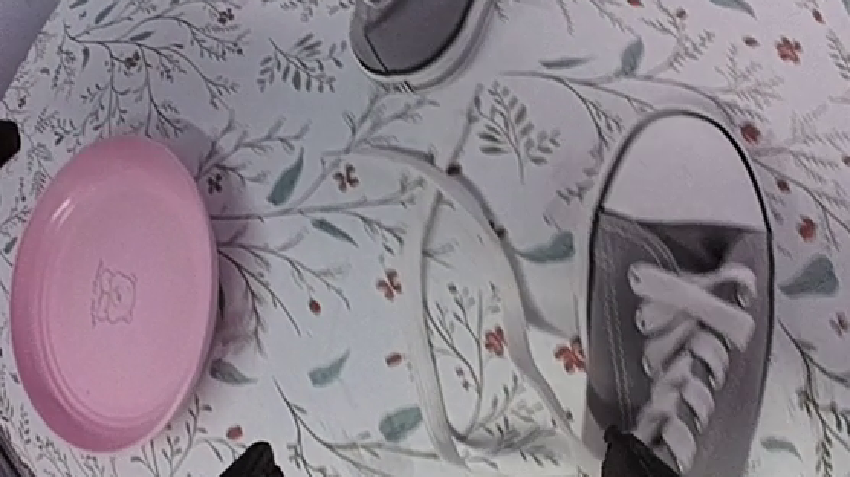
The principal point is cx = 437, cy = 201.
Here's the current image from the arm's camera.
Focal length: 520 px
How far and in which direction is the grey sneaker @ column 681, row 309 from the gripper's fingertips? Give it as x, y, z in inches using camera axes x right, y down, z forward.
[3.3, -0.6, 2.8]
